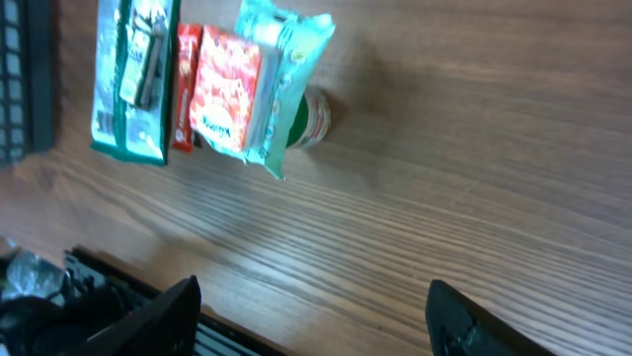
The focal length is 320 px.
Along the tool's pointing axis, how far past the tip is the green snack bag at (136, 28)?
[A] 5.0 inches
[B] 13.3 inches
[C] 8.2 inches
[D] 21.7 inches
[B] 13.3 inches

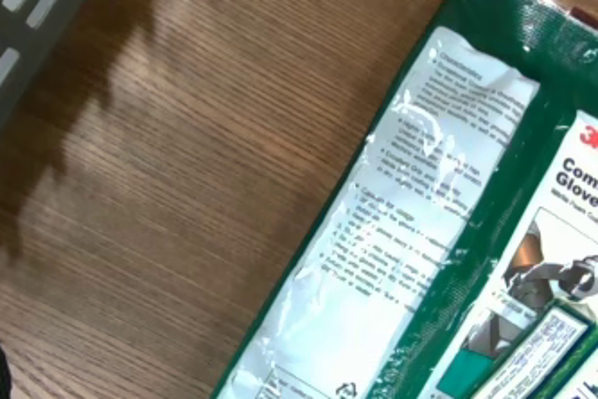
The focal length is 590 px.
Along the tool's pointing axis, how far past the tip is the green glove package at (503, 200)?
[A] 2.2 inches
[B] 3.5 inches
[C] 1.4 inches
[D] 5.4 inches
[D] 5.4 inches

